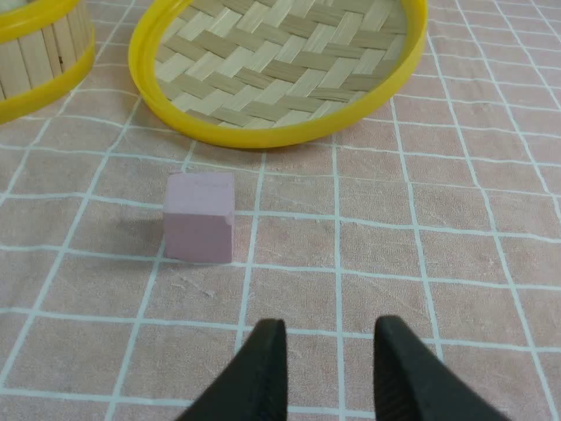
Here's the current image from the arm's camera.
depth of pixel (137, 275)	28 cm.
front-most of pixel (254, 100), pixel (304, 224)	Pixel (304, 224).
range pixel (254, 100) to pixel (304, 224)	12 cm.
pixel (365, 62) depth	39 cm.
